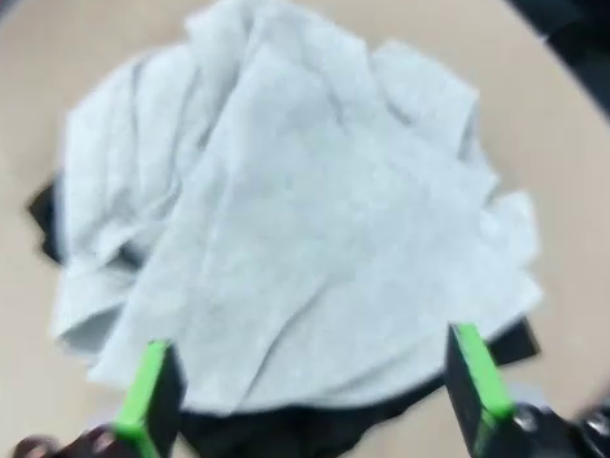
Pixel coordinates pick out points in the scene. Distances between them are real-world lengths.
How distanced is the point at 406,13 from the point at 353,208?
0.167 m

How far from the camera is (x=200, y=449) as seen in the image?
0.677 feet

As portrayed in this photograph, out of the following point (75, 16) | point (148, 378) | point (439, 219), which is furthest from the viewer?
point (75, 16)

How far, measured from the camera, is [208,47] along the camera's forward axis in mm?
200

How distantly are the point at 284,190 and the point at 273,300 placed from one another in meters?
0.046

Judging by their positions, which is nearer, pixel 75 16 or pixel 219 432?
pixel 219 432

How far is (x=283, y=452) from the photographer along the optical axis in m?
0.205

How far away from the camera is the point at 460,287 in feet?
0.644

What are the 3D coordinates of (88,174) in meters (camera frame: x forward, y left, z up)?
(0.202, 0.100, 0.025)

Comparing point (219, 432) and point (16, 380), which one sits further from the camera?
point (16, 380)

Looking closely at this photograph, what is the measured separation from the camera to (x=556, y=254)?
29.6 centimetres

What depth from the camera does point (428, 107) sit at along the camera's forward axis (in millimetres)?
233

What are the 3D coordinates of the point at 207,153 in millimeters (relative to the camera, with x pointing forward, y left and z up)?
(195, 42, 32)

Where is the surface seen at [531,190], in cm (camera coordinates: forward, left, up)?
(29.5, -15.3, 2.6)

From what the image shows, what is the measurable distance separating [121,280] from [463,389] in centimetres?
14.1

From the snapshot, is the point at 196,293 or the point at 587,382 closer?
the point at 196,293

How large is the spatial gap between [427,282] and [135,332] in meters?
0.126

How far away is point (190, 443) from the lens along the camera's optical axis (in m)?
0.208

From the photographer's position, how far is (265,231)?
0.195m

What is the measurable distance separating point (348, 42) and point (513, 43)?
14.3cm

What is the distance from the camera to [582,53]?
0.450m

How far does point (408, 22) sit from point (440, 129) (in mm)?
107

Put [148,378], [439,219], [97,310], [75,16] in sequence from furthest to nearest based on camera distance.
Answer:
1. [75,16]
2. [439,219]
3. [97,310]
4. [148,378]
